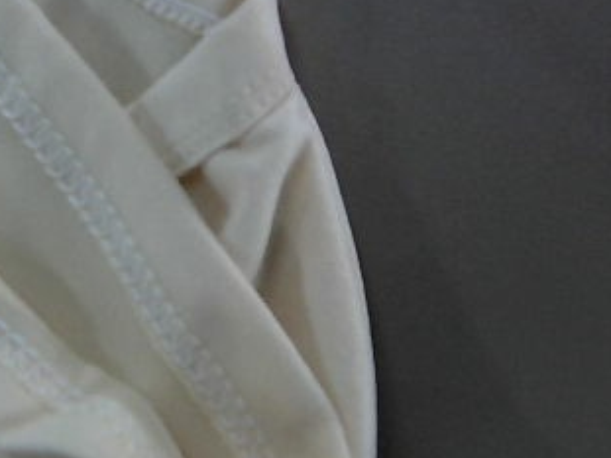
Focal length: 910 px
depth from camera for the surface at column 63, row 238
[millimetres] 172 mm
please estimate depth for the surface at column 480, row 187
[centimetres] 17.1 cm
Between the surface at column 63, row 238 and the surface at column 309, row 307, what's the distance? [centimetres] 4.9 cm
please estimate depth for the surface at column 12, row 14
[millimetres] 170 mm
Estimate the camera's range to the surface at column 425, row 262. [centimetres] 17.3 cm
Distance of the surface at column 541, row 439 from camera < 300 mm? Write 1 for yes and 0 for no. 1
